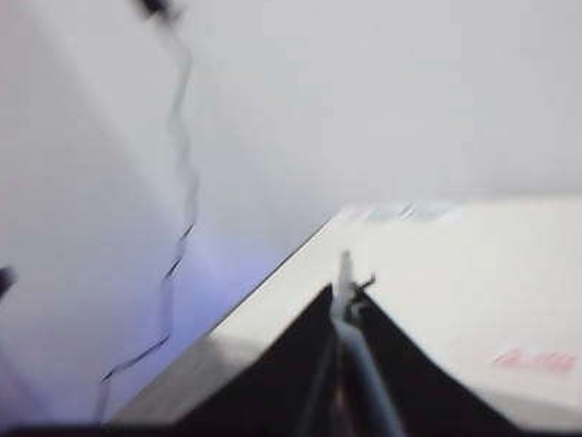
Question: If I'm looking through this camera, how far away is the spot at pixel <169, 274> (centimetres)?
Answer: 133.1 centimetres

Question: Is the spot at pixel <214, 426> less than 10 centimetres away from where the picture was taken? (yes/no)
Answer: yes

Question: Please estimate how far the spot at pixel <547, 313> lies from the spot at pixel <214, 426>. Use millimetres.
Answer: 355 millimetres

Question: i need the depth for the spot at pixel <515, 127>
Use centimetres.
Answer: 75.5 centimetres

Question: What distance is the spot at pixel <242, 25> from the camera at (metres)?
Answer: 0.921 metres

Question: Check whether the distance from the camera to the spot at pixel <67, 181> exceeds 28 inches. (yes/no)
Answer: yes

